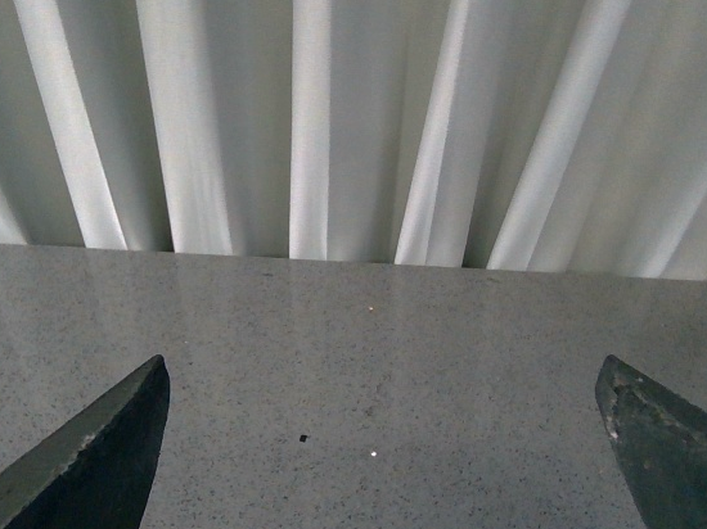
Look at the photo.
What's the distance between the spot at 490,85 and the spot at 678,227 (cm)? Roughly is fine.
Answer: Around 29 cm.
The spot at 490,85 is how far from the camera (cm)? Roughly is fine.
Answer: Approximately 52 cm.
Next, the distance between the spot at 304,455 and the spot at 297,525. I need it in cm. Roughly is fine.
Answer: It comes to 6 cm.
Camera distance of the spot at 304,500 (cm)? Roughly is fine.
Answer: The camera is 36 cm from the spot at 304,500.
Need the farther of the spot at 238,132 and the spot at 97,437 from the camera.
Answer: The spot at 238,132 is the more distant one.
